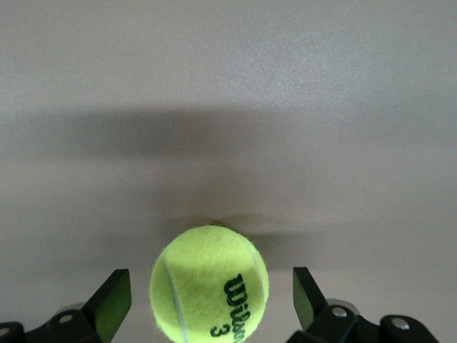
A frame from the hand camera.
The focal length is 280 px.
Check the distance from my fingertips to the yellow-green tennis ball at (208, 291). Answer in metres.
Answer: 0.028 metres
